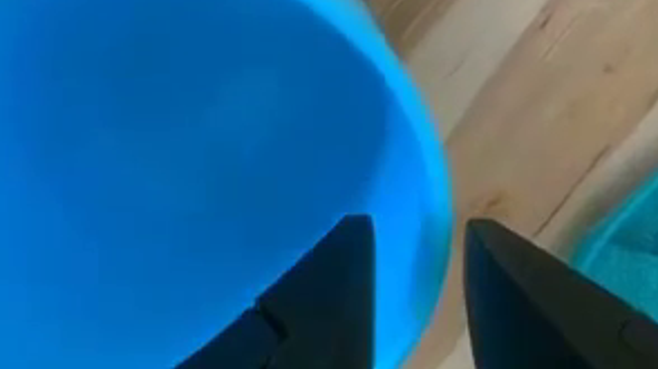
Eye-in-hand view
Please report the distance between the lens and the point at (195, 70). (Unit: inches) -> The point at (195, 70) lies at roughly 7.7 inches from the camera.
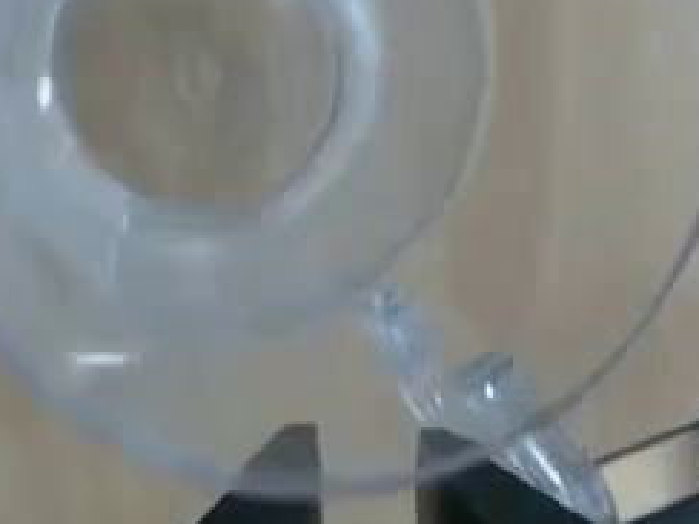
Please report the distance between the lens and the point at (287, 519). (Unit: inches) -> The point at (287, 519) lies at roughly 3.1 inches from the camera.
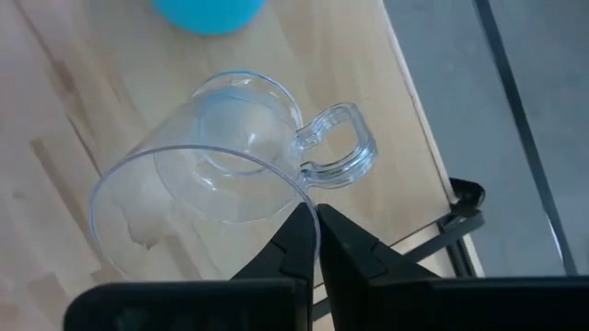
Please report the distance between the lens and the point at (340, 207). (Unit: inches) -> The point at (340, 207) lies at roughly 9.4 inches from the camera.
